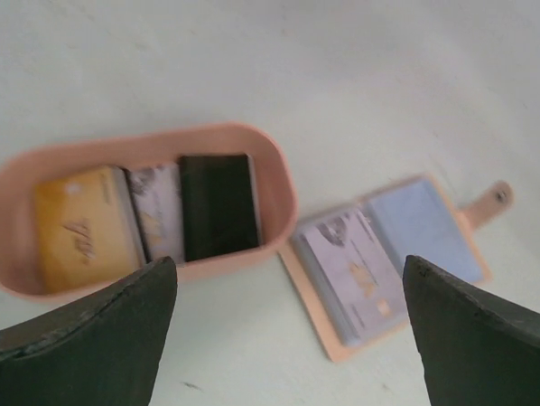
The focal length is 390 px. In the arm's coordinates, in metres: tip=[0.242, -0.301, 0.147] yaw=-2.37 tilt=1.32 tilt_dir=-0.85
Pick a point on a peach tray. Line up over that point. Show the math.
Peach tray: pixel (45, 163)
Where the gripper would land: (251, 324)
Offset right in the picture ≈ -0.146 m
Offset up in the picture ≈ 0.096 m
Picture right, in the arm's axes = (cos(yaw), sin(yaw)) = (cos(-2.37), sin(-2.37)) = (-0.717, -0.697)
Picture up, in the arm's axes = (-sin(yaw), cos(yaw)) = (0.697, -0.717)
Move = offset right × picture right + offset up × picture up = -0.146 × (-0.717, -0.697) + 0.096 × (0.697, -0.717) = (0.172, 0.033) m
Target = tip + move = (0.242, -0.301) + (0.172, 0.033) = (0.414, -0.268) m
Distance to move = √(0.172² + 0.033²) = 0.175 m
Lined up already (within 0.02 m)? 0.175 ≥ 0.02, so no
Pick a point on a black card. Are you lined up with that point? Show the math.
Black card: pixel (220, 232)
Where the gripper would land: (251, 324)
Offset right in the picture ≈ -0.027 m
Offset up in the picture ≈ 0.060 m
Picture right, in the arm's axes = (cos(yaw), sin(yaw)) = (cos(-2.37), sin(-2.37)) = (-0.717, -0.697)
Picture up, in the arm's axes = (-sin(yaw), cos(yaw)) = (0.697, -0.717)
Move = offset right × picture right + offset up × picture up = -0.027 × (-0.717, -0.697) + 0.060 × (0.697, -0.717) = (0.061, -0.024) m
Target = tip + move = (0.242, -0.301) + (0.061, -0.024) = (0.303, -0.325) m
Distance to move = √(0.061² + (-0.024)²) = 0.066 m
Lined up (within 0.02 m)? 0.066 ≥ 0.02, so no
